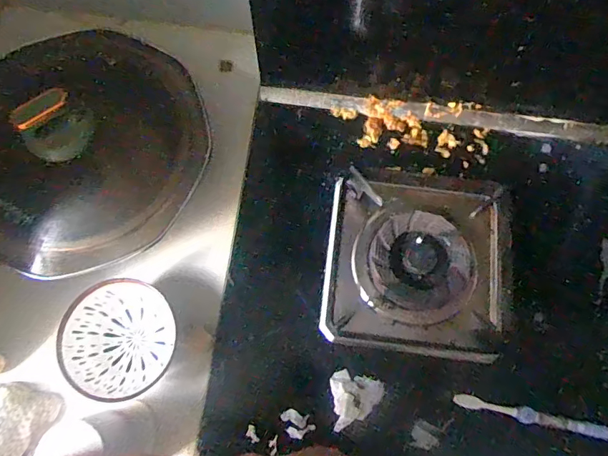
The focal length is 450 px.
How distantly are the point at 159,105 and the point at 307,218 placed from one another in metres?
0.23

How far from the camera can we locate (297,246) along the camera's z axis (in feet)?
1.92

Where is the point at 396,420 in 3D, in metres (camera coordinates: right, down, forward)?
(0.106, 0.220, 0.514)

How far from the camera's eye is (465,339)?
542mm

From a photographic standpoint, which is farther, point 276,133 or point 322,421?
point 276,133

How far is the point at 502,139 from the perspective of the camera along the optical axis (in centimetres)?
62.5

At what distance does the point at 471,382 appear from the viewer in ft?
1.72

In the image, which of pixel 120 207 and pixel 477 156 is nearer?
pixel 120 207

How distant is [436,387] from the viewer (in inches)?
20.69

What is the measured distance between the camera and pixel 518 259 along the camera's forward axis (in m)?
0.58

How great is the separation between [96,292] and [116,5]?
33.3 cm

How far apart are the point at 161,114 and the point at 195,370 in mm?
296

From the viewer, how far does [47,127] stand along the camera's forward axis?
0.44m

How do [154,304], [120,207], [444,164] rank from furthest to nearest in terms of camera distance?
1. [444,164]
2. [154,304]
3. [120,207]

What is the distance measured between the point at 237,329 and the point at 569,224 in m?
0.45

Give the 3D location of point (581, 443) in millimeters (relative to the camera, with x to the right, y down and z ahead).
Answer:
(312, 242, 505)

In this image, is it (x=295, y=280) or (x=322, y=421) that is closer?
(x=322, y=421)

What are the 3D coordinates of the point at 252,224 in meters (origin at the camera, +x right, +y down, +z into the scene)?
(-0.068, -0.004, 0.589)

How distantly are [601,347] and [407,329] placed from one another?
9.32 inches

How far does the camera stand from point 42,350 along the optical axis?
21.08 inches

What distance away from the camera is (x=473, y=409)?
0.51m

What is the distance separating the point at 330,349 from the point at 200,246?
20.6cm

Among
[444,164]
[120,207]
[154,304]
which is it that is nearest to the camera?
[120,207]
